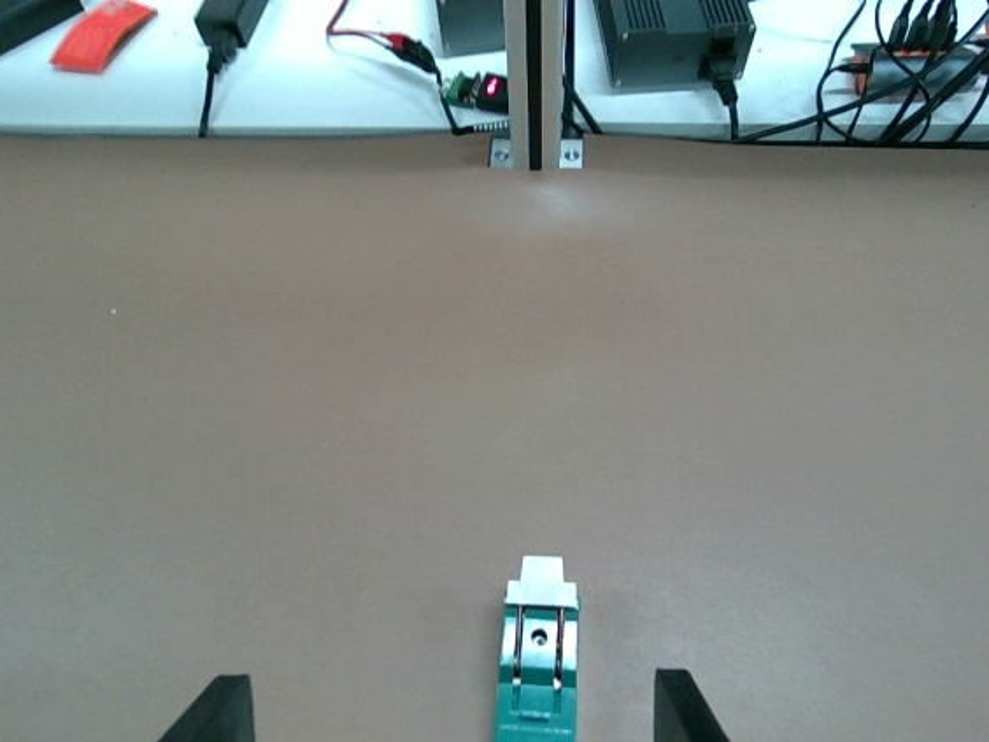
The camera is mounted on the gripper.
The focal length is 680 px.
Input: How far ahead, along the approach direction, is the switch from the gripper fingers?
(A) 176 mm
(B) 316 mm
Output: A
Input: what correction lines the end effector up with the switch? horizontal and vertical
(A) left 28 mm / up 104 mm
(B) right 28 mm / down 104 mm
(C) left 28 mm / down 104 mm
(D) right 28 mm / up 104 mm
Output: B
